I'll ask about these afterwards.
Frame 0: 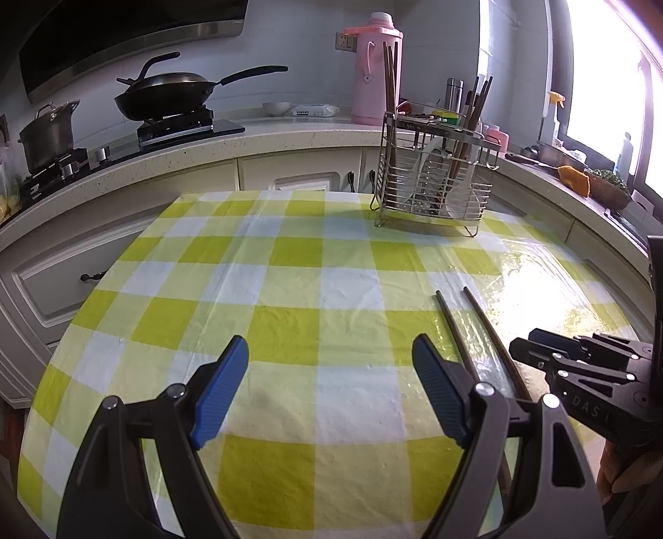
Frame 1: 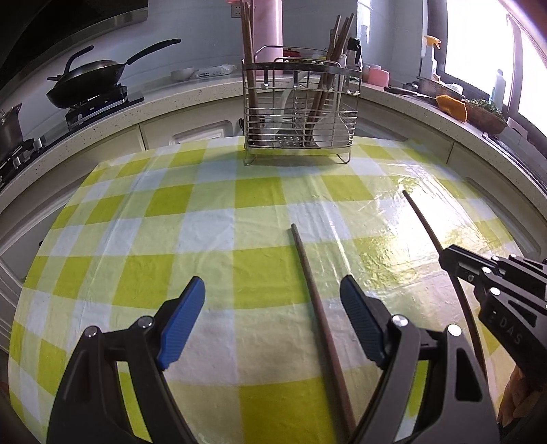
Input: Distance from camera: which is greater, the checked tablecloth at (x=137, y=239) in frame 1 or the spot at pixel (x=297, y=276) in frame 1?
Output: The checked tablecloth at (x=137, y=239) in frame 1
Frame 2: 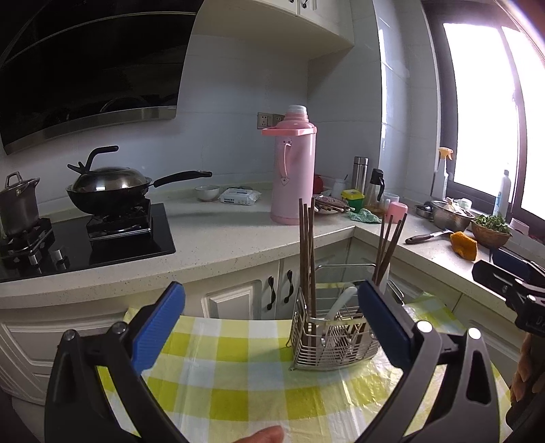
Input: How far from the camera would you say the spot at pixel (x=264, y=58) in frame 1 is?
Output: 19.3 in
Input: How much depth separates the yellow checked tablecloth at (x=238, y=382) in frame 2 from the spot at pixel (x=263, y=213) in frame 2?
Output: 19.2 in
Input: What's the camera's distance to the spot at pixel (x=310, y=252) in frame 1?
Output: 7.3 in
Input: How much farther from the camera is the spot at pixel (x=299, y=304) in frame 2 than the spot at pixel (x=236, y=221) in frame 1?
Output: 2.8 in
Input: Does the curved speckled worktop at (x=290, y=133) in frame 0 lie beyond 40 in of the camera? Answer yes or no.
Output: No
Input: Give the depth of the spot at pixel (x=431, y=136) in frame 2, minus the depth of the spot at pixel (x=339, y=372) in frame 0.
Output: 24.5 in
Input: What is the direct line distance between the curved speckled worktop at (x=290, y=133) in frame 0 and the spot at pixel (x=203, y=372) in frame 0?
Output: 18.5 in
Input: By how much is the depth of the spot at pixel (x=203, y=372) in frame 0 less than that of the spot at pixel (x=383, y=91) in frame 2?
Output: 23.3 in
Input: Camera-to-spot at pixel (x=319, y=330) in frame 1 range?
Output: 5.3 in
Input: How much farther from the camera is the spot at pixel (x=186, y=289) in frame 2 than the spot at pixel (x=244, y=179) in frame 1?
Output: 7.2 in
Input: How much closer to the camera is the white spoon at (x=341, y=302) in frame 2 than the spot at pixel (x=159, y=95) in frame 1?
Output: 4.5 in
